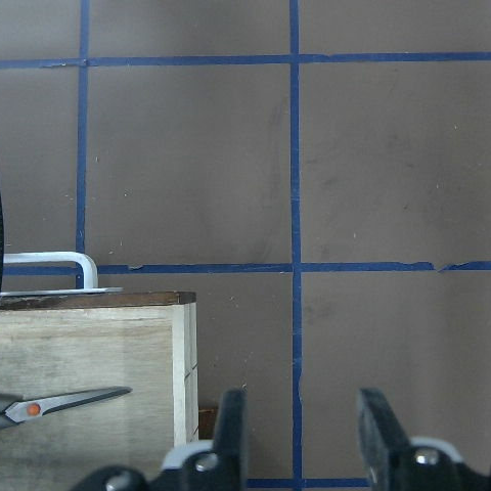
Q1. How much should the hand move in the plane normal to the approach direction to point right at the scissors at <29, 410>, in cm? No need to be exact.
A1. left 20 centimetres and down 9 centimetres

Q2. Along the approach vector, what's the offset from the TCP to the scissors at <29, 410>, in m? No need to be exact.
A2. 0.19 metres

